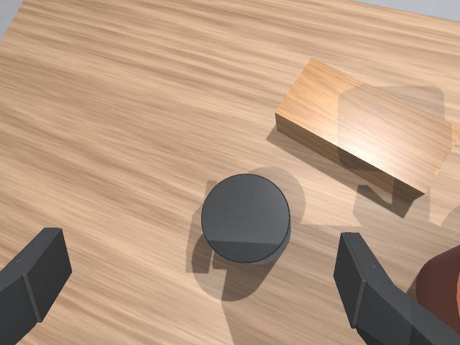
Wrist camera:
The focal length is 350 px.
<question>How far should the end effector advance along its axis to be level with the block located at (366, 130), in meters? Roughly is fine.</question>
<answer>0.13</answer>
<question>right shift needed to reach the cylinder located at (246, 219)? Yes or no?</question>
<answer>Yes</answer>
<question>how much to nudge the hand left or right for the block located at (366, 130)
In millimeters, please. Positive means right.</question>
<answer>96</answer>
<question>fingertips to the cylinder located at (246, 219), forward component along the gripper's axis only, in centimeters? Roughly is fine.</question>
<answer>8</answer>
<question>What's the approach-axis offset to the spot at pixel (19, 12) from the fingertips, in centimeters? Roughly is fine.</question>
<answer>30</answer>
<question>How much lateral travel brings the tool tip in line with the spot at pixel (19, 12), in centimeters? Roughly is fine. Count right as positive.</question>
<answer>-21</answer>
